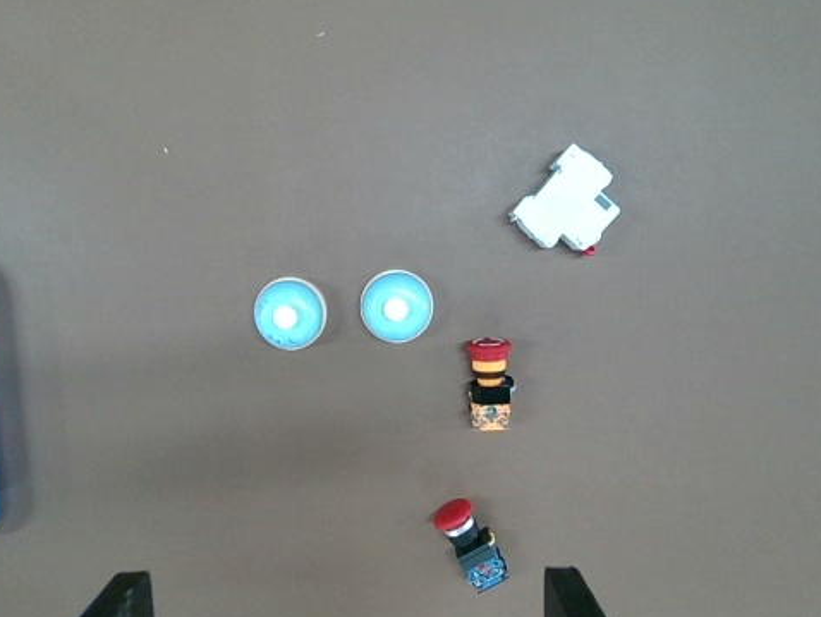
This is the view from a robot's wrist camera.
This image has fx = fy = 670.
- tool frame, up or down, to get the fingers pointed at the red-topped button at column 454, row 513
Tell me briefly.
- It's down in the gripper's frame.
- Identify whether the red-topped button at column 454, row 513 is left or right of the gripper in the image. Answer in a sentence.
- The red-topped button at column 454, row 513 lies to the gripper's right.
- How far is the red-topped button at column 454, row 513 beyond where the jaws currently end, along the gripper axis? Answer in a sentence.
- Ignoring sideways offset, the red-topped button at column 454, row 513 is ahead of the fingertips along the gripper's pointing direction by 41.5 centimeters.
